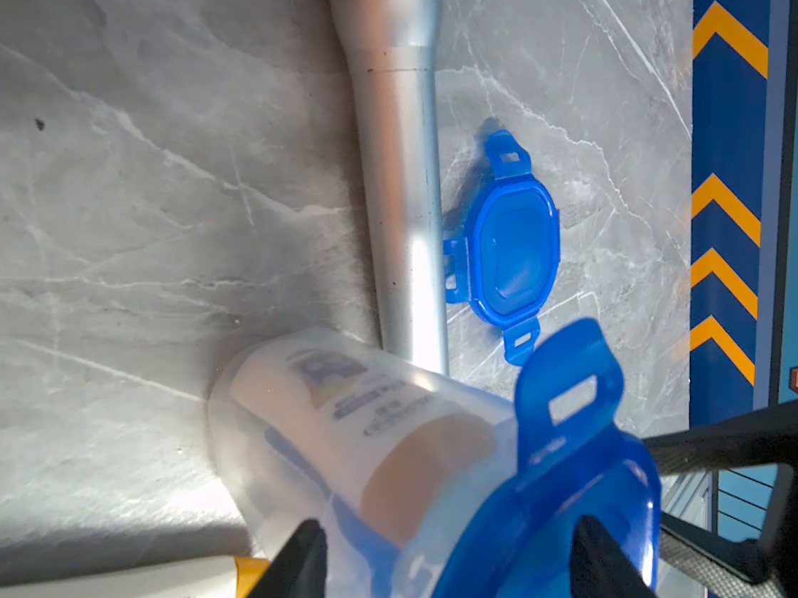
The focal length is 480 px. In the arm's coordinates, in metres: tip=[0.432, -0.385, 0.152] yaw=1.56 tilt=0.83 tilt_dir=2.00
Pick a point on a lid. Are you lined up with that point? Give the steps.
Lid: pixel (507, 250)
Spot straight below the gripper: (420, 521)
Error right in the image ≈ 0.160 m
Error up in the image ≈ 0.035 m
Image right, in the arm's axes = (cos(yaw), sin(yaw)) = (cos(1.56), sin(1.56)) = (0.011, 1.000)
Image up, in the arm's axes = (-sin(yaw), cos(yaw)) = (-1.000, 0.011)
Move = error right * image right + error up * image up = 0.160 * (0.011, 1.000) + 0.035 * (-1.000, 0.011) = (-0.033, 0.160) m
Goal = tip + move = (0.432, -0.385) + (-0.033, 0.160) = (0.399, -0.225) m
Length of the move = sqrt((-0.033)^2 + 0.160^2) = 0.163 m
Lined up (within 0.02 m)? 0.163 >= 0.02, so no
